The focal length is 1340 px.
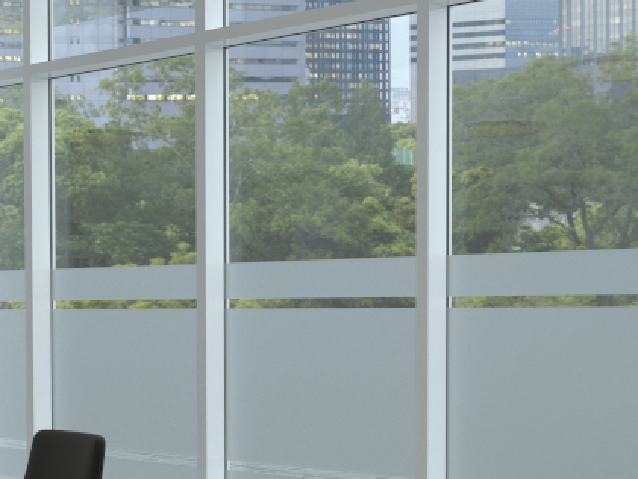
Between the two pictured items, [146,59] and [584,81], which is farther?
[146,59]

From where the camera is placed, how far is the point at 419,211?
726 centimetres

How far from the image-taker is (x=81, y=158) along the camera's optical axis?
29.9 feet

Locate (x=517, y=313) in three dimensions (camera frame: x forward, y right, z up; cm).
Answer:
(706, 101, -38)

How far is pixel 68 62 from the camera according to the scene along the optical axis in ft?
29.4

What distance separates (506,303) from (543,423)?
643 millimetres

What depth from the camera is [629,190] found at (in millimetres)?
6712

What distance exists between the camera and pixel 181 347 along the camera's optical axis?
335 inches

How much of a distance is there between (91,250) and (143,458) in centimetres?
145

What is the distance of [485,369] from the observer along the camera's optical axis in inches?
282

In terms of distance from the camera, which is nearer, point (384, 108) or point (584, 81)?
point (584, 81)

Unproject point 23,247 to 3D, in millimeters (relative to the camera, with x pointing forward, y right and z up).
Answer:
(9418, -2094, -52)

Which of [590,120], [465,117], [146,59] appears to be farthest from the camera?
[146,59]

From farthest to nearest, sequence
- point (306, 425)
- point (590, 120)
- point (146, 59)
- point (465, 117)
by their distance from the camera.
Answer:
point (146, 59) → point (306, 425) → point (465, 117) → point (590, 120)

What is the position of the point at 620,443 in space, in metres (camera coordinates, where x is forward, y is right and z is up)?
(6.67, 1.45, -0.99)

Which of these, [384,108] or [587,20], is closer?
[587,20]

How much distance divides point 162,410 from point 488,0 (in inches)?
128

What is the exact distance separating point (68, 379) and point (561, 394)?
12.1ft

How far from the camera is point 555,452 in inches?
271

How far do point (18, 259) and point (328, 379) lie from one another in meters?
2.82

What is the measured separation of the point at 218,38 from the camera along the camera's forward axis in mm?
8179

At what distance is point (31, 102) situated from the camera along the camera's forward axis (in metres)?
9.17

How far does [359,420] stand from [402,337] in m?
0.56
